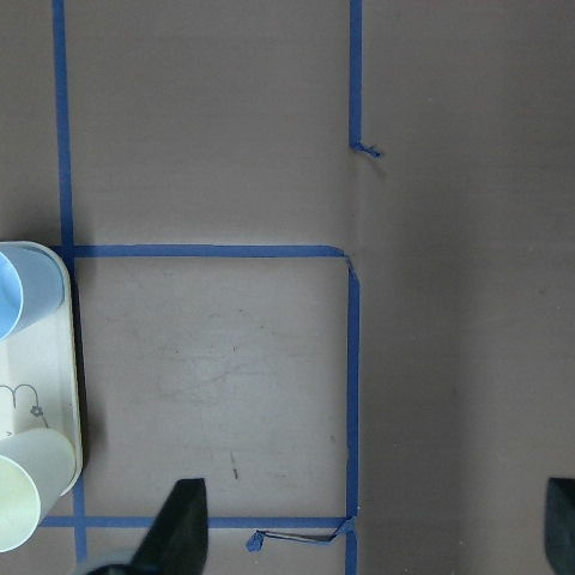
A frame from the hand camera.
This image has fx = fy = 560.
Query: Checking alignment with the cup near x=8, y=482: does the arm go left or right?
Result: Left for the cup near x=8, y=482.
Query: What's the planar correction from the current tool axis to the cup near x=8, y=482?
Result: You'd move 29.6 cm left and 14.2 cm down.
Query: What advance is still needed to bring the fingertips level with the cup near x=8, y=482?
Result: About 29.7 cm, forward only.
